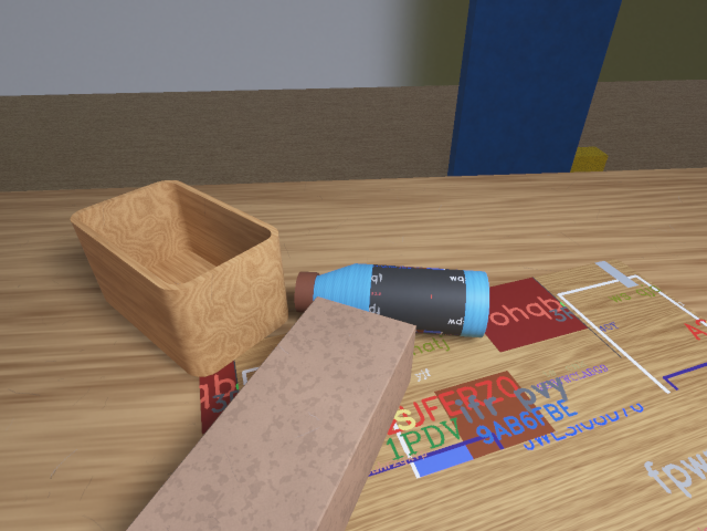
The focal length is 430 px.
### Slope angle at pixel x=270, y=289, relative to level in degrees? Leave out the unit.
90

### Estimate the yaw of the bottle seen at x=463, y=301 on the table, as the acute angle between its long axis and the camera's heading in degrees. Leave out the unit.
83

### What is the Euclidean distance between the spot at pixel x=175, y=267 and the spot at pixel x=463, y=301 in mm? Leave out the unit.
246

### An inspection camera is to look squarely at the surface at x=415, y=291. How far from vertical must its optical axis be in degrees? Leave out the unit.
36

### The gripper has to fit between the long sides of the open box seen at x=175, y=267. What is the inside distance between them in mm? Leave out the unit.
77

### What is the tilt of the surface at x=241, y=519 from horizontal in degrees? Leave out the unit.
0

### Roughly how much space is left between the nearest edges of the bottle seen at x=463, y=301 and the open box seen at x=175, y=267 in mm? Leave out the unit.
10

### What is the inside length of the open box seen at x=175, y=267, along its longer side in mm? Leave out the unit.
134

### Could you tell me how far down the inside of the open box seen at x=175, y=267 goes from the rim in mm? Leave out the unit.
68

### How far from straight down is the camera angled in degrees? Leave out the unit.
54

